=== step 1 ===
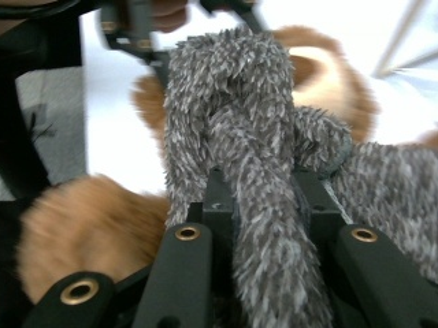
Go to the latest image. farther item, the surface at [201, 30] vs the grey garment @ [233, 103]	The surface at [201, 30].
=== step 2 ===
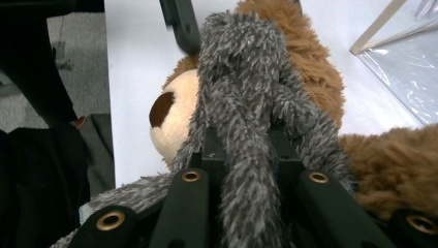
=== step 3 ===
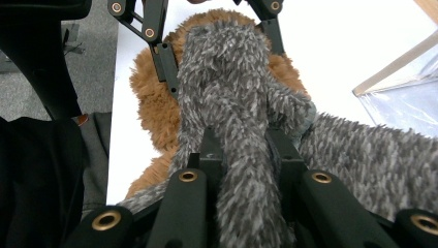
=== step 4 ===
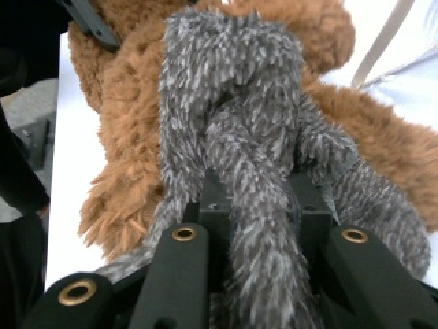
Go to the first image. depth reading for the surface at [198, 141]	98mm.
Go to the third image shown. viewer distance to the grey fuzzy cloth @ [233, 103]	91mm.
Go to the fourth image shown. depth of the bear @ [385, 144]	151mm.
